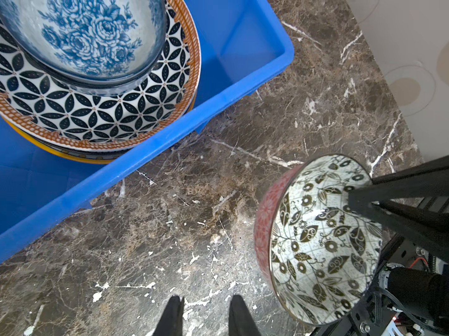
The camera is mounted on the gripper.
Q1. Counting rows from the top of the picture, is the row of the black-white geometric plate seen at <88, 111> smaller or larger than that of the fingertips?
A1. Smaller

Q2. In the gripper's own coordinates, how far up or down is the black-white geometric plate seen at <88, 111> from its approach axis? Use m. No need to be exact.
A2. Up by 0.06 meters

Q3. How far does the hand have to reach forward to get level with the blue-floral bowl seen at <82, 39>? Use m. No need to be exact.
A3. 0.17 meters

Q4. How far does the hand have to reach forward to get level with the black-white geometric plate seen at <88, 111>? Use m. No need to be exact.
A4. 0.17 meters

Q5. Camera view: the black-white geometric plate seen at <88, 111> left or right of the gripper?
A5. Left

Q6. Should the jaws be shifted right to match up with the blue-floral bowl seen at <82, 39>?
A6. Nope

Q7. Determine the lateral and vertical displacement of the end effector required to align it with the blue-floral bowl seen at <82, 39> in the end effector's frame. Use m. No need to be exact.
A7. Left by 0.11 meters / up by 0.12 meters

